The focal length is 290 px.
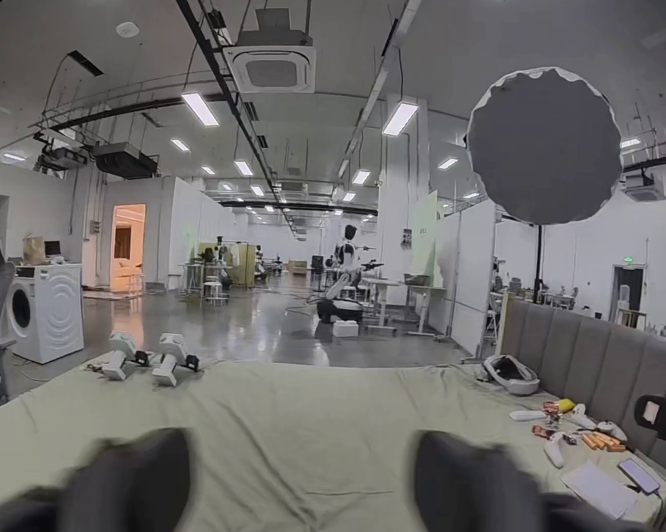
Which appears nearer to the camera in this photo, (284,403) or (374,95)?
(284,403)

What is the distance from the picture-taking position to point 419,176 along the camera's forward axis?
6.659 metres

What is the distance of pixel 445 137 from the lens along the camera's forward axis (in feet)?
23.154

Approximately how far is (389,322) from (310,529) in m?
4.584

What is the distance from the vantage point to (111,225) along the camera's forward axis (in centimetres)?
621.0

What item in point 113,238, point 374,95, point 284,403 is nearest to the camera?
point 284,403

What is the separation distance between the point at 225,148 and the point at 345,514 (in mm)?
8514

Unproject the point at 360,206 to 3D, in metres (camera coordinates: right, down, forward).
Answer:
(0.785, -1.668, 8.102)

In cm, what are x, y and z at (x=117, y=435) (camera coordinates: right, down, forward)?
(-54.1, 41.6, 51.3)

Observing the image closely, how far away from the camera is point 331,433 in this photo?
2.291ft

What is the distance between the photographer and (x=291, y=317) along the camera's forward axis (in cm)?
491.2

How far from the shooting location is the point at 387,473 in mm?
540

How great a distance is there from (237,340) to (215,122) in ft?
12.891

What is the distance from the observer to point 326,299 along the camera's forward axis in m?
4.596

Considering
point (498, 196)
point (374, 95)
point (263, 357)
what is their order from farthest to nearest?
1. point (374, 95)
2. point (263, 357)
3. point (498, 196)

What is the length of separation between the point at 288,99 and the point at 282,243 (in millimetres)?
3842

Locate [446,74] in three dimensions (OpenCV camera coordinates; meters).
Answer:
(2.435, -4.072, 5.126)

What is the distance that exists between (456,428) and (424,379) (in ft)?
1.326

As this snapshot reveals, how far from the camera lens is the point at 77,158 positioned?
5053mm

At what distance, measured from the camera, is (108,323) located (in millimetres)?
3262

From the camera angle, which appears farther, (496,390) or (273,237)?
(273,237)

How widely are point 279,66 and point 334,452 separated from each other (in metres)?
3.825
